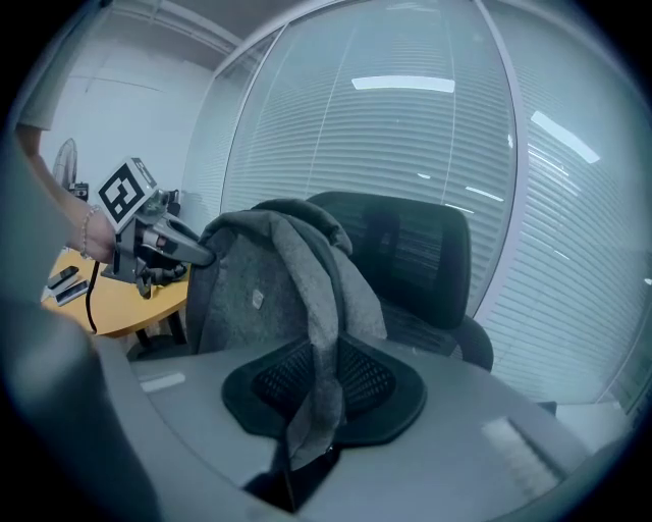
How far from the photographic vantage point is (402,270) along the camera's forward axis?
0.22m

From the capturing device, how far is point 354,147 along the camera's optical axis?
14.01 inches

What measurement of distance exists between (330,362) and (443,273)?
0.555ft

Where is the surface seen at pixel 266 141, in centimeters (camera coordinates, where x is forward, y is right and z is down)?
(50.6, -24.4, -47.7)

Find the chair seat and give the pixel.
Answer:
(432,330)

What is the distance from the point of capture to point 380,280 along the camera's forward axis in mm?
251

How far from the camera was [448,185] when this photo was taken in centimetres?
26.4

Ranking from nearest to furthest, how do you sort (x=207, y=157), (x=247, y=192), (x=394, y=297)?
1. (x=394, y=297)
2. (x=247, y=192)
3. (x=207, y=157)

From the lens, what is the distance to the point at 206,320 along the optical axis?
17.2cm

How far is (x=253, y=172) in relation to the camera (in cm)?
55.8

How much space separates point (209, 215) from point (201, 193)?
25.6cm

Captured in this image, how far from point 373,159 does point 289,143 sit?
313 millimetres

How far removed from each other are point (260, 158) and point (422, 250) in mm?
659

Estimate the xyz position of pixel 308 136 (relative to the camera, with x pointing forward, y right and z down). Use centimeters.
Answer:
(41.7, -6.2, -39.9)

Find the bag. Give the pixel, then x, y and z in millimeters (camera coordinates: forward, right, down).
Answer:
(265, 284), at (145, -61, 25)

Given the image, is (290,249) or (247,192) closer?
(290,249)

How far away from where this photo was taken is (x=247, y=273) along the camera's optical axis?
6.22 inches

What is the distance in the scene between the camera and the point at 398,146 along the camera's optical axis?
11.89 inches

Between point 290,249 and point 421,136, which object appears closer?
point 290,249
